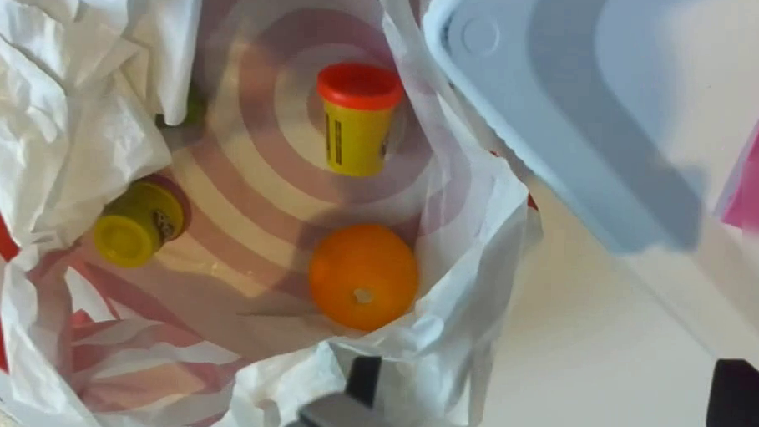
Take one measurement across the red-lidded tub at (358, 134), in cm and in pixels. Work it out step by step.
Real size ~ 6.9 cm
Opposite edges: (360, 63), (360, 177)
Size in pixels = 177 - 63 = 114 px
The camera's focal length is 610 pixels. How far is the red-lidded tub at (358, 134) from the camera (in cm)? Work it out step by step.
Depth = focal length * real size / size in pixels = 610 * 6.9 / 114 = 36.9 cm
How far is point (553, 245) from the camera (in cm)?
42.5
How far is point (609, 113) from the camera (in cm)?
24.2
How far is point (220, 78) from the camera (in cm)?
39.1
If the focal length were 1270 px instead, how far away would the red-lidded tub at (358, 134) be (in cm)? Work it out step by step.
Depth = focal length * real size / size in pixels = 1270 * 6.9 / 114 = 76.9 cm
